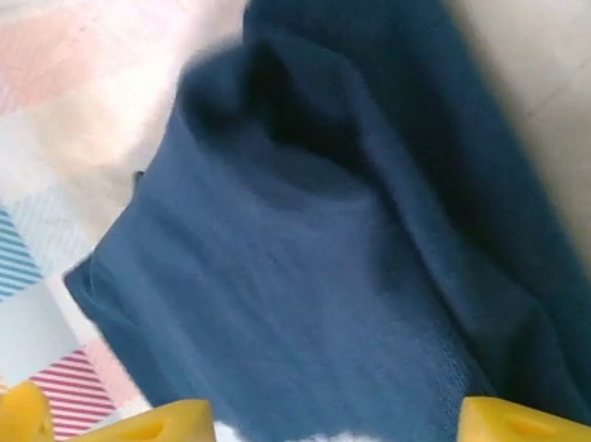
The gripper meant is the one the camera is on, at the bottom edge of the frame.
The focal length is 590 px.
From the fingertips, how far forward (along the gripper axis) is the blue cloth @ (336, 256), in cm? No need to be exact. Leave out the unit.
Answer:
3
